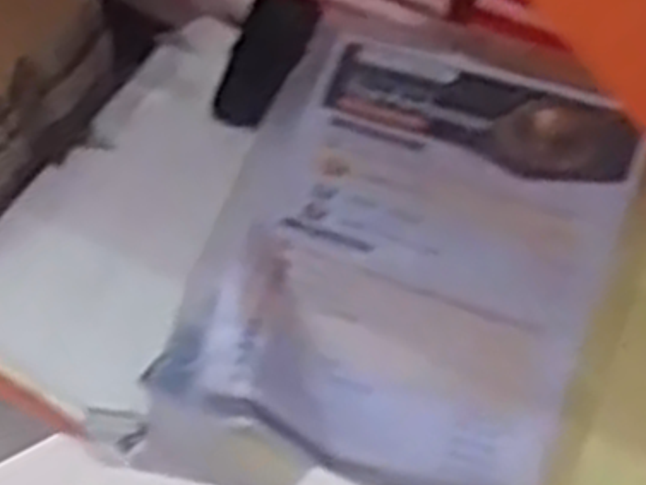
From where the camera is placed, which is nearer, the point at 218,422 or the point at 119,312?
the point at 218,422

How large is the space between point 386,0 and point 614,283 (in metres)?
0.266

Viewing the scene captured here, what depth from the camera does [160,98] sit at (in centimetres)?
99.9

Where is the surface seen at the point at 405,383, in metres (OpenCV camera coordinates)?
(0.046, 0.079, 0.761)

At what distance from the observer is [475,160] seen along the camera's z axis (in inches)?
33.27

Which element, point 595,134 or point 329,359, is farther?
point 595,134

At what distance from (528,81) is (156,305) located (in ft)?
0.957

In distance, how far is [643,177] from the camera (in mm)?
826

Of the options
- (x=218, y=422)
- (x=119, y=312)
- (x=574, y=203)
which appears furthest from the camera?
(x=119, y=312)

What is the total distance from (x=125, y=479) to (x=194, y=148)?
56.9 cm

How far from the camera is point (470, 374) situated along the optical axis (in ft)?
2.510

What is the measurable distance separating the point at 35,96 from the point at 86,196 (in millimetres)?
79

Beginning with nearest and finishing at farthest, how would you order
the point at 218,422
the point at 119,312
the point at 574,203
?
the point at 218,422 → the point at 574,203 → the point at 119,312

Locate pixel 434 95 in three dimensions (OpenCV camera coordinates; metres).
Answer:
(0.071, -0.094, 0.869)

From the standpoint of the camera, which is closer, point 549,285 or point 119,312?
point 549,285

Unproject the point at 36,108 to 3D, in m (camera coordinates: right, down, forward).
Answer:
(-0.201, -0.094, 0.934)

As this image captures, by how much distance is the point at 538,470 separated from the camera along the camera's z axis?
0.725 meters

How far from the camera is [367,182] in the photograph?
0.838m

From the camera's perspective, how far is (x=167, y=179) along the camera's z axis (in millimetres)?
957

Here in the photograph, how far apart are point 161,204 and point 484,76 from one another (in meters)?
0.243

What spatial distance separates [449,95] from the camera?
2.844ft

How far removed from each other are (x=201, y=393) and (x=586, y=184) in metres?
0.271

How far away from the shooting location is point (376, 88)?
868mm
